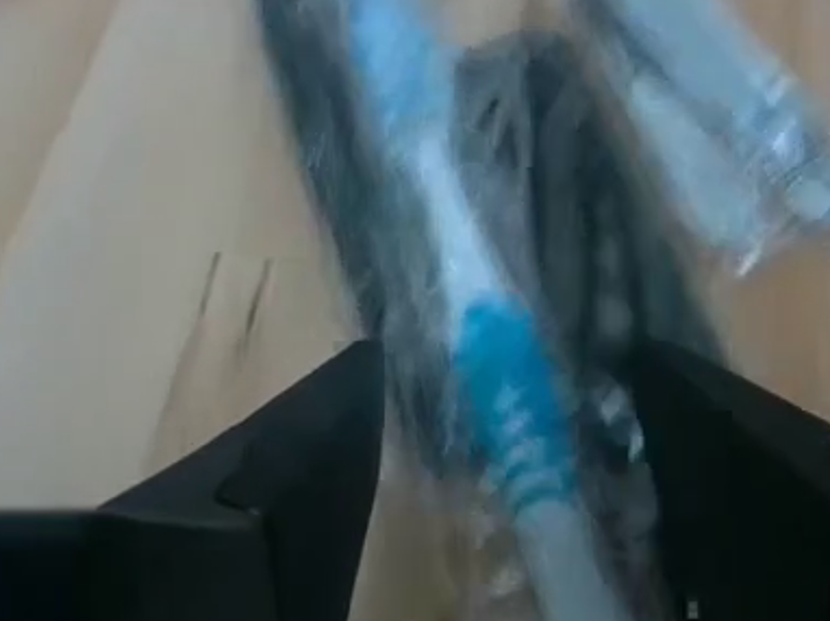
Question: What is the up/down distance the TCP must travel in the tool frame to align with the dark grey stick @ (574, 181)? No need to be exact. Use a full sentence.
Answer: To line the gripper up with the dark grey stick @ (574, 181) in its own frame, it must move 24 mm up.

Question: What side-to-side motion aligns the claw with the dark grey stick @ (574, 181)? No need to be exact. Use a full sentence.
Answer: The side-to-side move that centers the gripper on the dark grey stick @ (574, 181) is 11 mm right.

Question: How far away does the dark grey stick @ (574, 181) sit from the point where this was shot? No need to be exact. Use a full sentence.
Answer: The distance between the lens and the dark grey stick @ (574, 181) is 126 mm.

